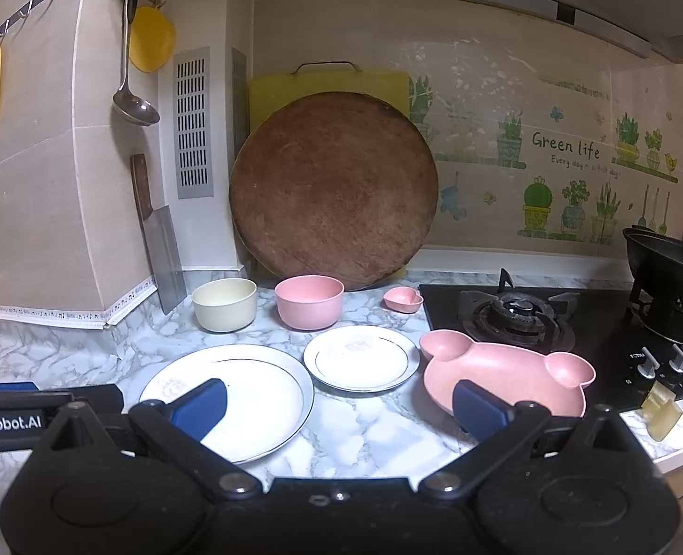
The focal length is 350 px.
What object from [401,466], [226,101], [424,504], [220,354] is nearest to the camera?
[424,504]

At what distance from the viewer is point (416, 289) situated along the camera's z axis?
71.0cm

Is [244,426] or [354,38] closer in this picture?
[244,426]

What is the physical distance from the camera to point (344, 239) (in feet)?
2.158

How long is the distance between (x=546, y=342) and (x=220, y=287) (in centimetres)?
55.4

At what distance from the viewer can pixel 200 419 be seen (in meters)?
0.104

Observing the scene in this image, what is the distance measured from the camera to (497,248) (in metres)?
0.777

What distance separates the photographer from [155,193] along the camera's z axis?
59.7 cm

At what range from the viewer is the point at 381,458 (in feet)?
1.031

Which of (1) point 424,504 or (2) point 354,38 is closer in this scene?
(1) point 424,504

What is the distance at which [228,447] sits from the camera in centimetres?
32.0

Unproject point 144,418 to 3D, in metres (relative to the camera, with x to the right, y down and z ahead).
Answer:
(-0.051, 0.035, 0.073)

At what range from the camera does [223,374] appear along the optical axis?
0.425 metres

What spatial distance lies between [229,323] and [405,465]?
0.358 metres

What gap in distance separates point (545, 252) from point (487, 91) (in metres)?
0.417

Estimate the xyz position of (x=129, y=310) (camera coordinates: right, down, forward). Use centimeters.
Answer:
(-35.7, 5.0, 50.8)

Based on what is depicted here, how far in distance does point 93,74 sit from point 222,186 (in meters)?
0.336

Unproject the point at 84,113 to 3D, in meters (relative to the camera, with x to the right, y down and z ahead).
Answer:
(-0.379, -0.252, 0.370)

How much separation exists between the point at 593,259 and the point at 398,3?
79.4cm

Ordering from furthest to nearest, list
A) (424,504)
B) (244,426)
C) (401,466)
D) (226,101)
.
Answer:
(226,101) > (244,426) > (401,466) > (424,504)

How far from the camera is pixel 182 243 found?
0.674 m

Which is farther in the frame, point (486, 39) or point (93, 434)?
point (486, 39)

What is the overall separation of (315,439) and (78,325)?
1.430 feet
